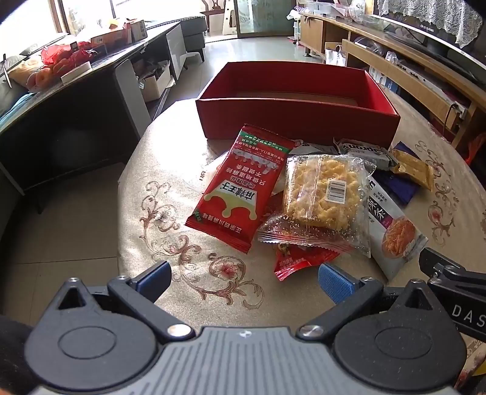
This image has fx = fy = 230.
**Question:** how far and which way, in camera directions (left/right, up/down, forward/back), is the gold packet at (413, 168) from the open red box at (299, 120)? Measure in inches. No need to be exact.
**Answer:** 6 in right, then 2 in down, then 1 in back

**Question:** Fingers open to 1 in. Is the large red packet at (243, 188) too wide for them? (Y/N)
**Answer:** Y

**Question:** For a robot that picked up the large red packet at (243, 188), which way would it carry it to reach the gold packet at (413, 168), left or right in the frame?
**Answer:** right

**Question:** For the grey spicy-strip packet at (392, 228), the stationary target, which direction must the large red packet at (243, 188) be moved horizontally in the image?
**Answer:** right

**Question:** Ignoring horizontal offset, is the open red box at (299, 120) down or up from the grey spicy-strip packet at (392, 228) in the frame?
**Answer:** up

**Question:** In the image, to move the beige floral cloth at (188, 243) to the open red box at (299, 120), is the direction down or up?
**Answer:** up

